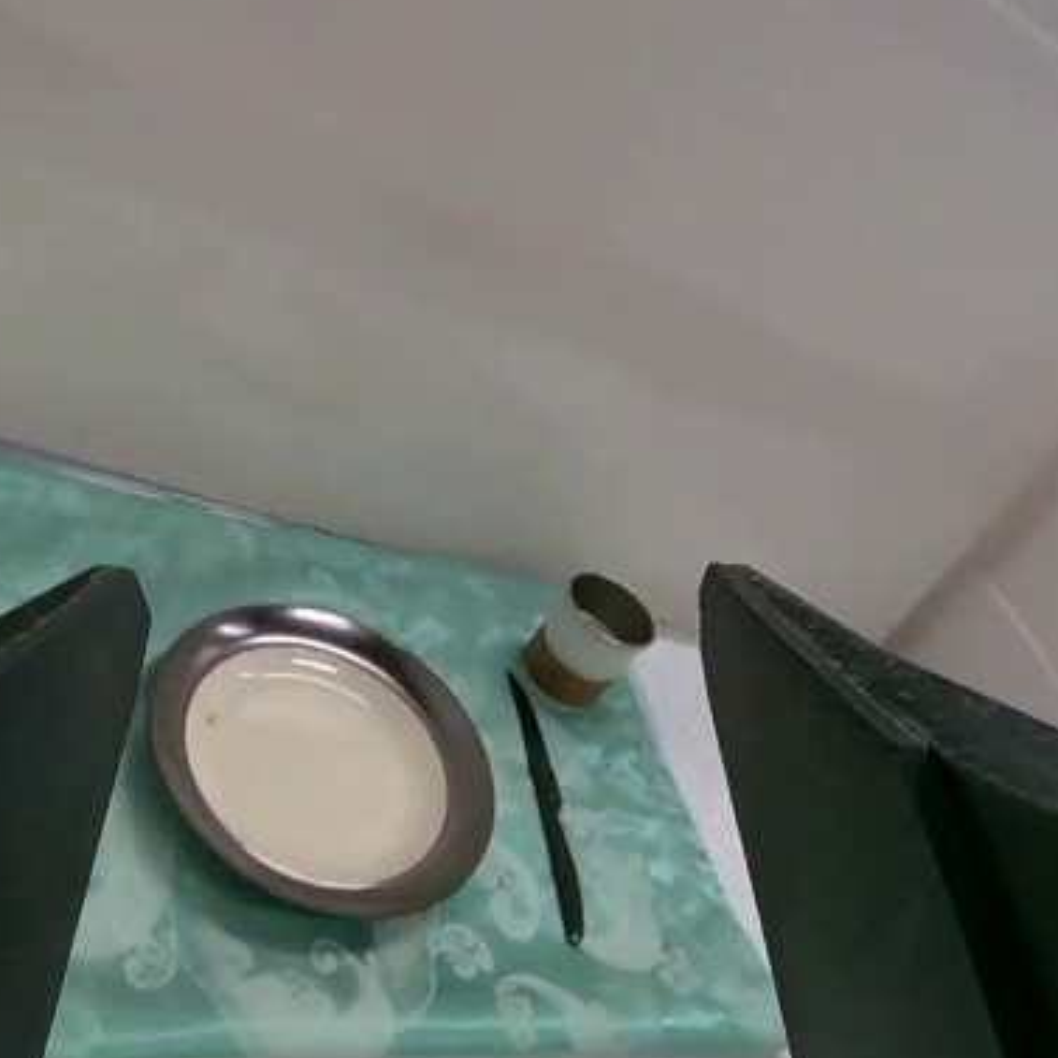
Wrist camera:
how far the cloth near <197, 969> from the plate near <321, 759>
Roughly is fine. About 15 cm
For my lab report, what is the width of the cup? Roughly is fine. About 7 cm
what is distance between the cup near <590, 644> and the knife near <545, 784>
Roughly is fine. About 11 cm
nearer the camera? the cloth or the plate The cloth
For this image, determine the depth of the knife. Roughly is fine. About 76 cm
